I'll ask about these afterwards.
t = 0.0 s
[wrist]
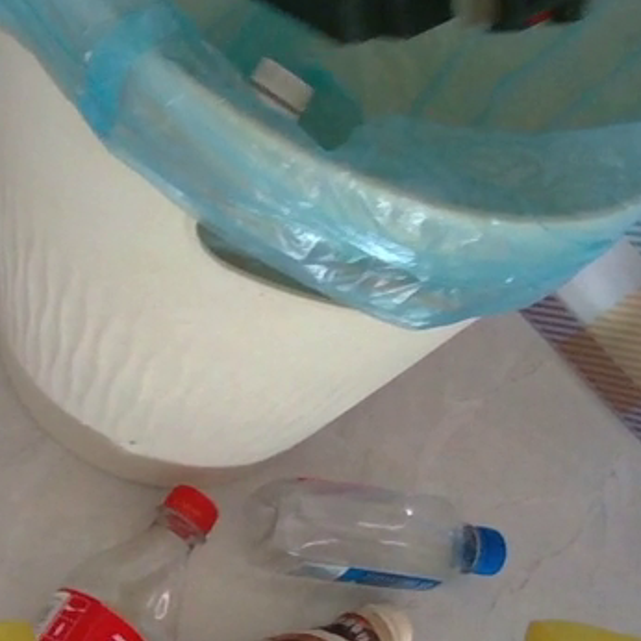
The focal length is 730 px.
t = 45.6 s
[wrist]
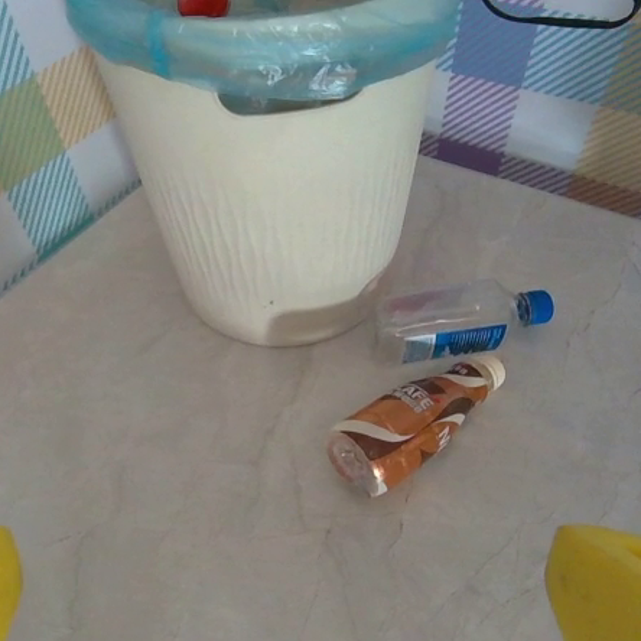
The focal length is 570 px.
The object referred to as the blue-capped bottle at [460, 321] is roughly 16 centimeters long.
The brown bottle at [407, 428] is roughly 5 centimeters across.
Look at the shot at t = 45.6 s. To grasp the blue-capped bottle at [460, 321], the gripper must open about 6 centimeters.
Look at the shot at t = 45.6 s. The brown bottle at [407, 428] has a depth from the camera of 41 centimeters.
